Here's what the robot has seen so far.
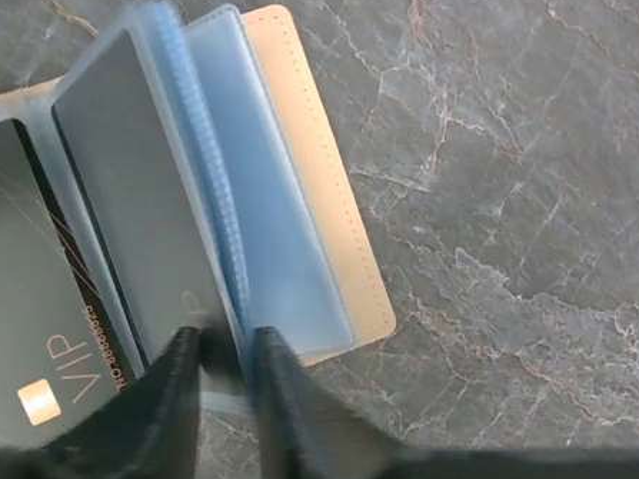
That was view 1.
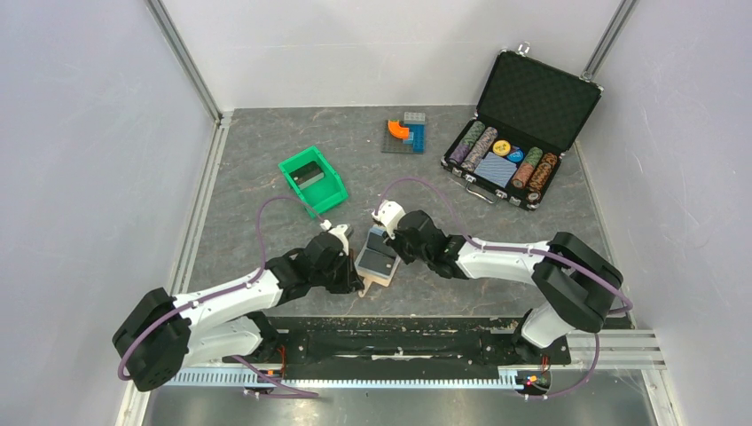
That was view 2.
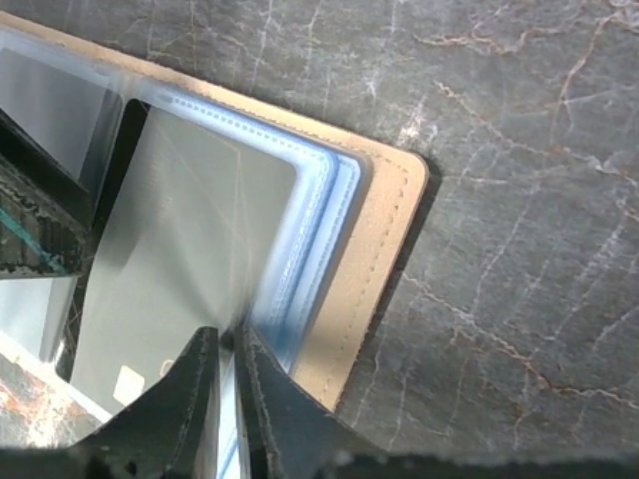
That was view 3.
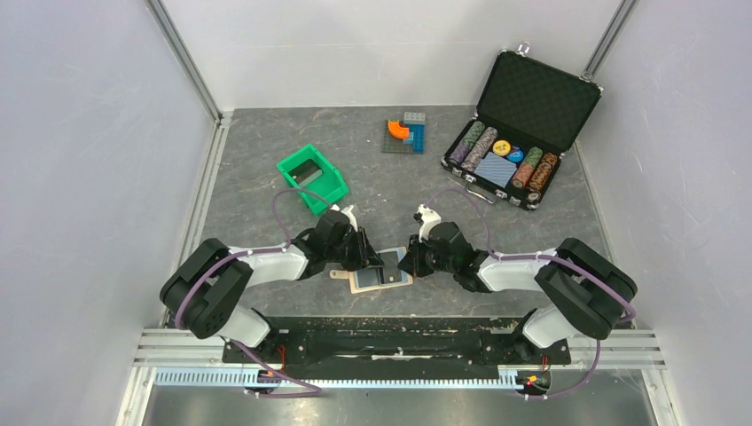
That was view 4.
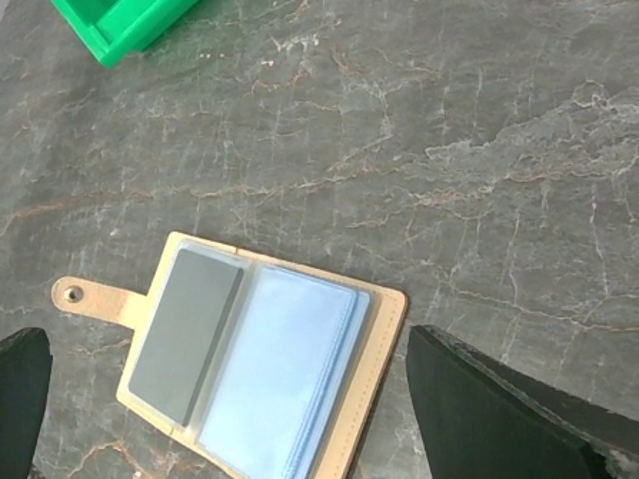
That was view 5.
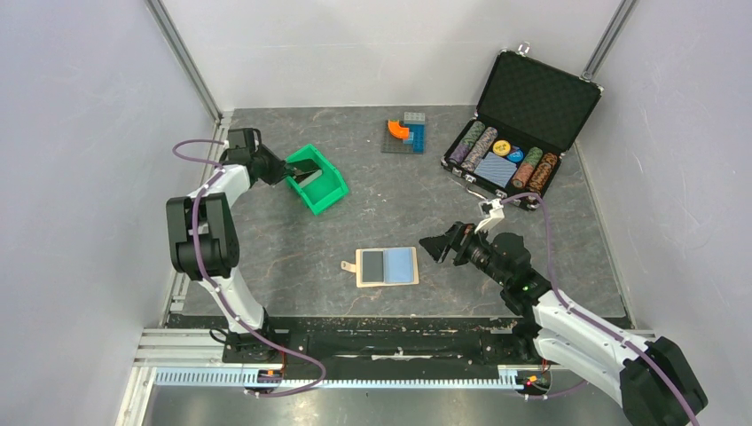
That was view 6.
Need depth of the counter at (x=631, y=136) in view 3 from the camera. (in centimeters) 12.7 centimetres
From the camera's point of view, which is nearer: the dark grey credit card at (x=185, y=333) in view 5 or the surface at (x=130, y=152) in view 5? the dark grey credit card at (x=185, y=333) in view 5
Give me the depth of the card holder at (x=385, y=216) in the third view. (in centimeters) 14.4 centimetres
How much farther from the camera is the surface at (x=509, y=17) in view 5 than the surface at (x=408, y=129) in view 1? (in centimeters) 8.0 centimetres
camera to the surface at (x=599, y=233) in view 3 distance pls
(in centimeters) 12.9 centimetres
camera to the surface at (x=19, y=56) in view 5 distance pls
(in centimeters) 58.9 centimetres
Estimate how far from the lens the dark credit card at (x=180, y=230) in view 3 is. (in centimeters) 16.0 centimetres
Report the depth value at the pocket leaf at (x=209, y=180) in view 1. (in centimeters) 12.6 centimetres
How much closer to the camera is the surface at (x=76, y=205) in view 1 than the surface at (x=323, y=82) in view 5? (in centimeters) 16.8 centimetres
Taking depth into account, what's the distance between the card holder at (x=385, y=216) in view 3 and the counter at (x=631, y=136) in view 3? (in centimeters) 4.9 centimetres
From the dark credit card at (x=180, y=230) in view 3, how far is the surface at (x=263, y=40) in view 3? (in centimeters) 5.3 centimetres
